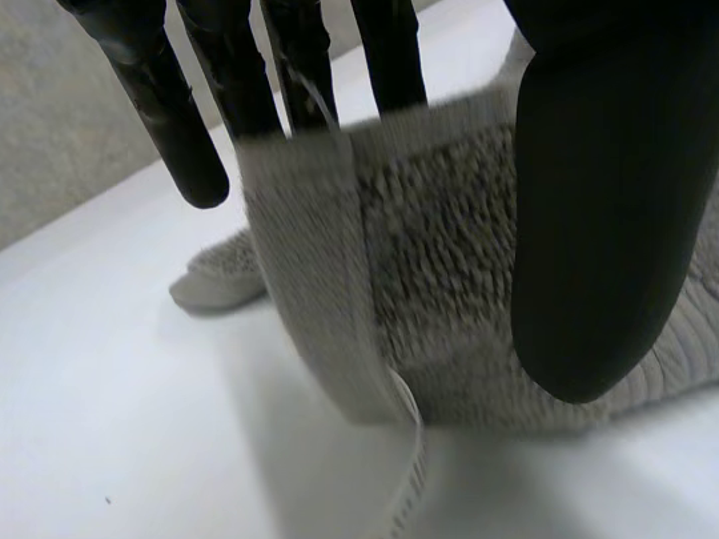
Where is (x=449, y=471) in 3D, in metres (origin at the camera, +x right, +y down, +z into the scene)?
(0.028, 0.064, 0.165)

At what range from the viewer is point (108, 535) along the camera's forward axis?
19.8 cm

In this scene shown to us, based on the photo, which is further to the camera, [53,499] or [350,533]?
[53,499]

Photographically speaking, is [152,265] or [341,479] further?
[152,265]

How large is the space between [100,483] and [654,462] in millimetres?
207

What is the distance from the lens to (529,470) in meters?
0.156

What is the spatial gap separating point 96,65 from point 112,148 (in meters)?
0.092

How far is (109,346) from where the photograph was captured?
30.6cm

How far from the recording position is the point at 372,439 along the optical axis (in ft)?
0.619

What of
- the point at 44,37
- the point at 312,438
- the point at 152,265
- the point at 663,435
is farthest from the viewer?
the point at 44,37

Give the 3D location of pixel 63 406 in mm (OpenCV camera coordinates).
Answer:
(-153, 71, 277)

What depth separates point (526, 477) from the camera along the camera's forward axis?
0.155 m

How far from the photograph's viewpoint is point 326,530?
16.8cm

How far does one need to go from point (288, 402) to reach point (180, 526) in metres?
0.057

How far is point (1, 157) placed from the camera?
0.587m

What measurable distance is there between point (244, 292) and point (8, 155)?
1.530ft

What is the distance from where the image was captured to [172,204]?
0.469m

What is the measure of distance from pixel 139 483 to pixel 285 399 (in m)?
0.065

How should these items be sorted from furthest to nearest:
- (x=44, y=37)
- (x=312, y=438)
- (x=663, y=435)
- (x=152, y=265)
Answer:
(x=44, y=37) > (x=152, y=265) > (x=312, y=438) > (x=663, y=435)

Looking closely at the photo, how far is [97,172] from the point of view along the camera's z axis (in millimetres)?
630

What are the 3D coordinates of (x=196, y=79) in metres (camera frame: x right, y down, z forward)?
(-0.197, -0.231, 0.633)

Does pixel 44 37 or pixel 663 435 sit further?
pixel 44 37

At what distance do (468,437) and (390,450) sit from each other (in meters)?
0.028
